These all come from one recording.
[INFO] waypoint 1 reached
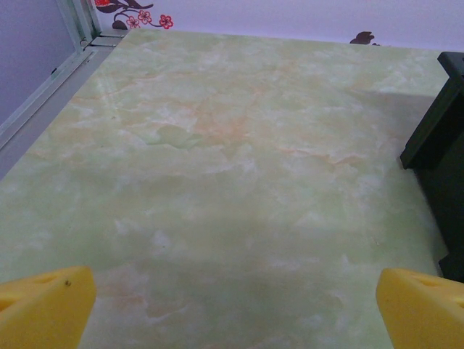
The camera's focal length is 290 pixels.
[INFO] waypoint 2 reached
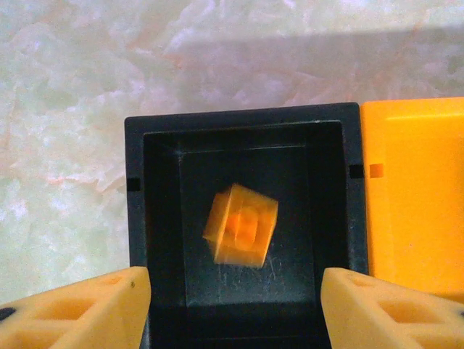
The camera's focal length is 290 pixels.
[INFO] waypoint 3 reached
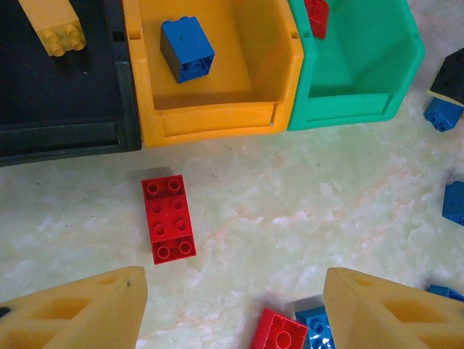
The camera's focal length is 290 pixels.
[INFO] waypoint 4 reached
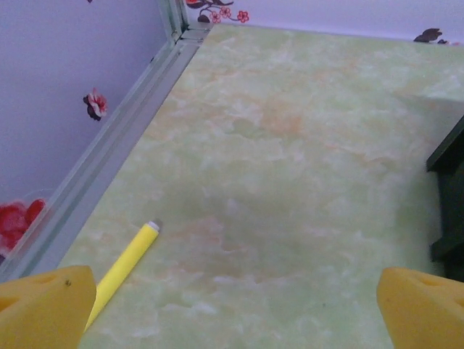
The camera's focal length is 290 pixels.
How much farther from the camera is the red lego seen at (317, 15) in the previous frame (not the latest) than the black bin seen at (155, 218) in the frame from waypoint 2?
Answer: 13.6 centimetres
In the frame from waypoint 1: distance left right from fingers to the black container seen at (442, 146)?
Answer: 14.0 centimetres to the right
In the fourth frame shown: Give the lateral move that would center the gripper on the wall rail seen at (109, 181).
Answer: 13.9 centimetres to the left
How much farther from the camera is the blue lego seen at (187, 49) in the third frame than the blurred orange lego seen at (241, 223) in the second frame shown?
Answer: 4.8 centimetres
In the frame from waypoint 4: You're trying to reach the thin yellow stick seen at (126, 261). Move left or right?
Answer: Left
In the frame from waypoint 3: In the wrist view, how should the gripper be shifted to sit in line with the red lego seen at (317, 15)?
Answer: 8.3 centimetres to the right; 7.3 centimetres up
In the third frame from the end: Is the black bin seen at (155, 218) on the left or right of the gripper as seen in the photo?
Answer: Left
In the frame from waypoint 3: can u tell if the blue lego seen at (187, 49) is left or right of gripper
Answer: Left
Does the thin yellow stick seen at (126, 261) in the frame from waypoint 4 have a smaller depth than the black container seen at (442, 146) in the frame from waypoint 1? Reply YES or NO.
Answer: NO
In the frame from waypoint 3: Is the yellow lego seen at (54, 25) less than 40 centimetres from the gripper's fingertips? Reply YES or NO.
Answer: YES
